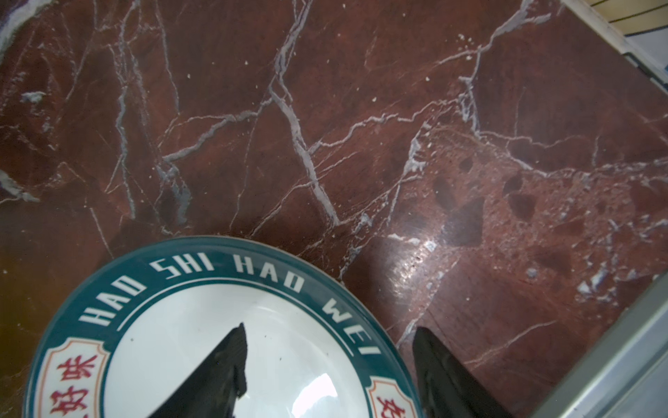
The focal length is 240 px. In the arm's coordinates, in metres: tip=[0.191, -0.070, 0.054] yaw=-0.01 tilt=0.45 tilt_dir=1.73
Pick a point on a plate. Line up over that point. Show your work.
Plate: at (142, 321)
Where the gripper would land: (328, 315)
Offset right in the image ~ -0.099 m
Offset up in the image ~ -0.009 m
Image right, in the arm's axes = (cos(yaw), sin(yaw)) = (cos(-0.01), sin(-0.01)) = (1.000, -0.010)
Image up, in the arm's axes = (-sin(yaw), cos(yaw)) = (0.010, 1.000)
Move = offset right * image right + offset up * image up = -0.099 * (1.000, -0.010) + (-0.009) * (0.010, 1.000) = (-0.099, -0.008) m
New position = tip + move = (0.191, -0.070) + (-0.099, -0.008) = (0.092, -0.078) m
Length of the move = sqrt((-0.099)**2 + (-0.008)**2) = 0.099 m
Lined up before moving (within 0.02 m)? 0.099 >= 0.02, so no
